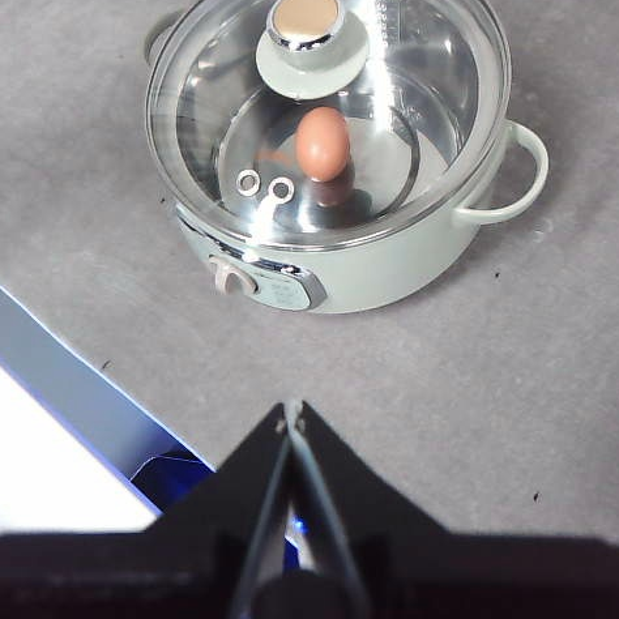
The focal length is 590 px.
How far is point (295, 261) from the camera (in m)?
0.367
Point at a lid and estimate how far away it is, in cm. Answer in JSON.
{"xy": [413, 69], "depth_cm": 44.3}
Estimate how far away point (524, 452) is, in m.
0.419
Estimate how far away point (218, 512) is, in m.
0.083
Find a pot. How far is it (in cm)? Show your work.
Pixel: (387, 272)
Edges: (152, 153), (547, 153)
Size in the image = 547 − 152 = 395 px
Actual size ≈ 25.4 cm
Depth = focal length × actual size / size in the image = 590 × 25.4 / 395 = 37.9 cm
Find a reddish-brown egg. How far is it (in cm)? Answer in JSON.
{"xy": [321, 142], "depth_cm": 37.0}
